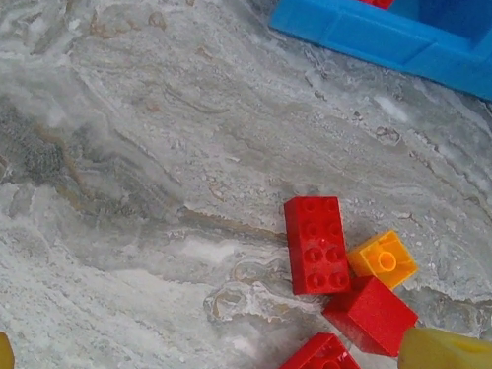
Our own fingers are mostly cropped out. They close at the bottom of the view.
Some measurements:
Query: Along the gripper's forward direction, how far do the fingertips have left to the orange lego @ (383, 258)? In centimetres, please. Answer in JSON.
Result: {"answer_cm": 15}
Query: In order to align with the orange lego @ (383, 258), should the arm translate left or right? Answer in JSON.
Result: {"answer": "right"}
